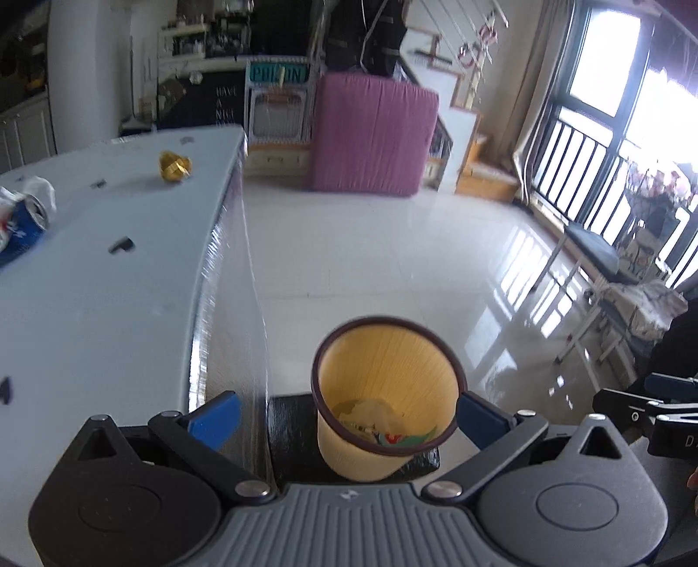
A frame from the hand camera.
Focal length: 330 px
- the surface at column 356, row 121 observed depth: 1614 mm
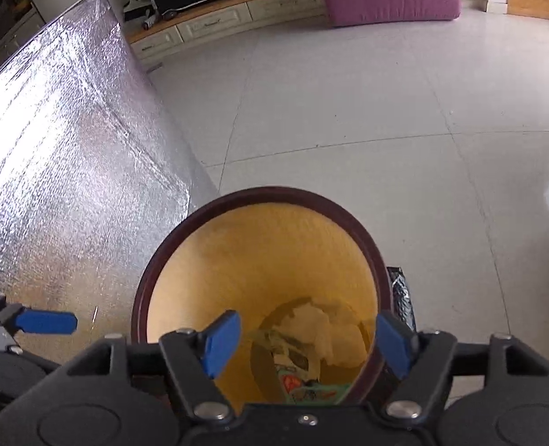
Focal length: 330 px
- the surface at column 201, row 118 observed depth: 1355 mm
